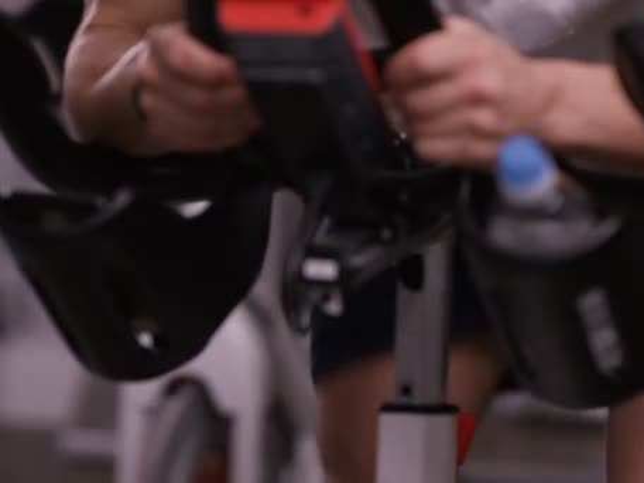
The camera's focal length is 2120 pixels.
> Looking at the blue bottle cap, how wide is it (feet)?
0.1
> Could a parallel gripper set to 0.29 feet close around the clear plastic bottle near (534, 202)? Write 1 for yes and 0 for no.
1
